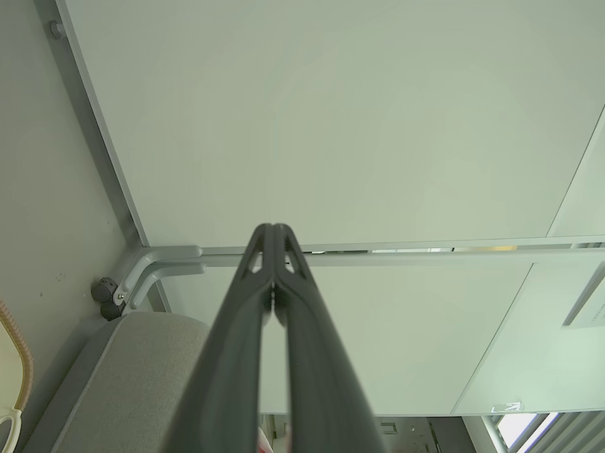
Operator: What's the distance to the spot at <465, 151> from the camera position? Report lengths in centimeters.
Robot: The range from the camera to the spot at <465, 151> is 75.5 cm.
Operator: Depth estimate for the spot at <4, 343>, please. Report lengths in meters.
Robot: From the lens, the spot at <4, 343> is about 0.354 m away.
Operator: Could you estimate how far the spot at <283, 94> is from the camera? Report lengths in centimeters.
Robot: From the lens, the spot at <283, 94> is about 65.4 cm away.
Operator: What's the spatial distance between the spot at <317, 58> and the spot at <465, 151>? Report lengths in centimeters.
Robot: The distance of the spot at <317, 58> from the spot at <465, 151> is about 40.7 cm.
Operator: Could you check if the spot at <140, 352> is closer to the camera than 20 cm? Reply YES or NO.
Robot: NO.
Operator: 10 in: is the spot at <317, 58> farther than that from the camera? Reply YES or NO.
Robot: YES.
